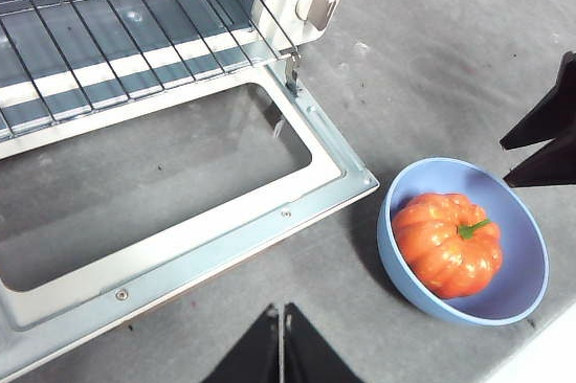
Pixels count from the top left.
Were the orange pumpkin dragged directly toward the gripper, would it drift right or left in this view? left
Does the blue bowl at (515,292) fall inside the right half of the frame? yes
